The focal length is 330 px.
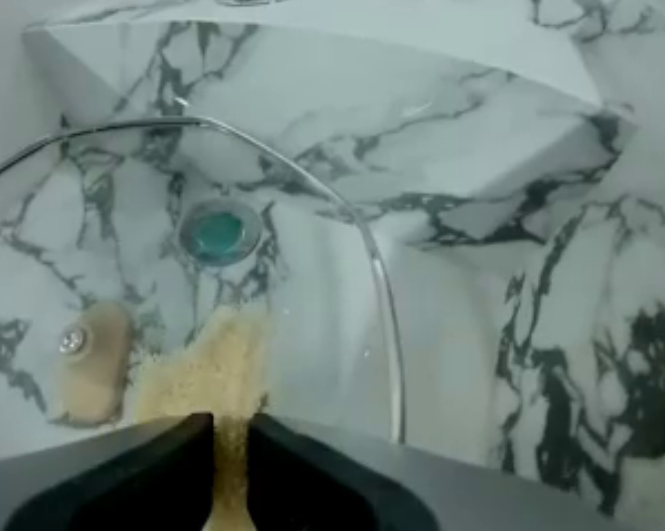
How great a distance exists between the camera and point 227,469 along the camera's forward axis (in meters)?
0.102

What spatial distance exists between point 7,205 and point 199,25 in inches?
9.55

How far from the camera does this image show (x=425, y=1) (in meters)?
0.162

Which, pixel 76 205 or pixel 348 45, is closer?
pixel 348 45

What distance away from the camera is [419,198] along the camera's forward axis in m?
0.198

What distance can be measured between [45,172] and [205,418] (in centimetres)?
30.1

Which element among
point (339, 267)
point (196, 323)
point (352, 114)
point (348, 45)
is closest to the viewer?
point (348, 45)

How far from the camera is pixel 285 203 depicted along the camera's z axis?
0.241 m

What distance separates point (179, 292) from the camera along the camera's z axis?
0.196m

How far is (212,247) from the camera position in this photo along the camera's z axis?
21.7 centimetres

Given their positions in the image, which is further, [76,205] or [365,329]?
[76,205]

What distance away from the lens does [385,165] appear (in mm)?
187

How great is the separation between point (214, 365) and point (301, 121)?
0.136m

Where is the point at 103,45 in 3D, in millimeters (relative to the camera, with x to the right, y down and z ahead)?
(-140, -148, 159)

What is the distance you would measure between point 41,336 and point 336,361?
19.0cm

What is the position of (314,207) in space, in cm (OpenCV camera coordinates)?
(-1.2, -4.0, 23.5)

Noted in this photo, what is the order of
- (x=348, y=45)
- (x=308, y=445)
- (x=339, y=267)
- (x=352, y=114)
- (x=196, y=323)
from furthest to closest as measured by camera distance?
(x=339, y=267), (x=196, y=323), (x=352, y=114), (x=348, y=45), (x=308, y=445)

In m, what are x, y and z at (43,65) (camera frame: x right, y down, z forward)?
(-0.225, -0.169, 0.180)

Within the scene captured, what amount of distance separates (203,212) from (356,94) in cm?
13.9

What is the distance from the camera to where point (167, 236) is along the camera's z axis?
21.7 centimetres

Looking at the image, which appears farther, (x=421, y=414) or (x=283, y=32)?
(x=421, y=414)

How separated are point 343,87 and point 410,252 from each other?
0.118 metres

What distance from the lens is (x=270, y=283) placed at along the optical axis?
208 millimetres
